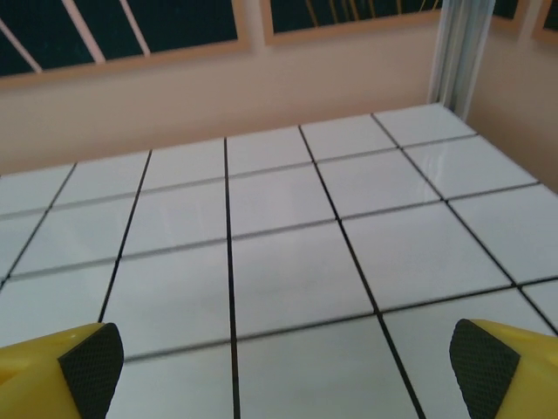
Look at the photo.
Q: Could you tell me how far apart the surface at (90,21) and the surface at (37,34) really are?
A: approximately 6.1 cm
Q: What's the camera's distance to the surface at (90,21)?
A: approximately 37.8 cm
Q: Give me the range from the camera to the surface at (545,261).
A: approximately 25.5 cm
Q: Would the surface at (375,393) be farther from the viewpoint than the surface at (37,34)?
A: no
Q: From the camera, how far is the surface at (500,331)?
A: approximately 7.9 cm
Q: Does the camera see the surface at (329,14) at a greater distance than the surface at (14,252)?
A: yes
